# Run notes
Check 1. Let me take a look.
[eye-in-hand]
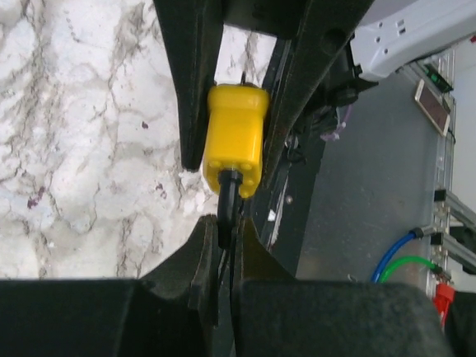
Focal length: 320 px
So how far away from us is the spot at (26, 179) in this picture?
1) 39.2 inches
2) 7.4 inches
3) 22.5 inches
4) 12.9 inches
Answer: 4)
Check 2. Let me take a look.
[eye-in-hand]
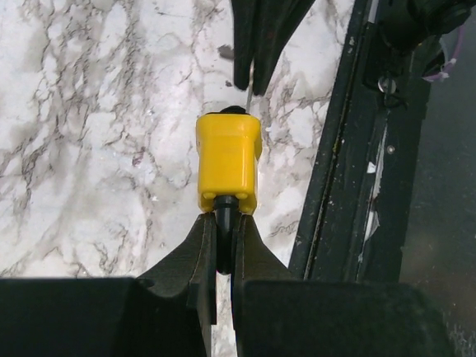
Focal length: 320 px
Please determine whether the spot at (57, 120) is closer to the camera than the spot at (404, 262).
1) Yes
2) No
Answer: 1)
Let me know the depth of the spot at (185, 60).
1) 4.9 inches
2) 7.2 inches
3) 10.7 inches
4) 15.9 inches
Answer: 4)
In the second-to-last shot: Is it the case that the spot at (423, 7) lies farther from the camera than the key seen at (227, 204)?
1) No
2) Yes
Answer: 2)
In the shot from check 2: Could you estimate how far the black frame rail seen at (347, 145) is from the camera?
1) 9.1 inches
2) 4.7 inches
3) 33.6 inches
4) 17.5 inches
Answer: 4)
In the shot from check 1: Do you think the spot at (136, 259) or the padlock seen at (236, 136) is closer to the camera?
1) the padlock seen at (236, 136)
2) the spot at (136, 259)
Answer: 1)
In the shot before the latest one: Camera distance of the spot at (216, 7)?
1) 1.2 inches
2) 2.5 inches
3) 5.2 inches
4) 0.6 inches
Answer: 3)
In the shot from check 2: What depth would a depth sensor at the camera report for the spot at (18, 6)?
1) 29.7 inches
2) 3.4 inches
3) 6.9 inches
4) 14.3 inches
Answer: 4)
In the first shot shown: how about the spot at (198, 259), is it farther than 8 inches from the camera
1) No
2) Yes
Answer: 1)
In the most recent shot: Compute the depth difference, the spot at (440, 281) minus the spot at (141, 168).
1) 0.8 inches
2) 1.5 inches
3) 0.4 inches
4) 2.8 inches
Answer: 4)
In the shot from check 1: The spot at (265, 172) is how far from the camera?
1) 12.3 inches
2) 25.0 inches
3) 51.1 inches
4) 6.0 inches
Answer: 4)
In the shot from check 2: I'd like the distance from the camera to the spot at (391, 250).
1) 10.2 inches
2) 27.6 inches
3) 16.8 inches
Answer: 3)
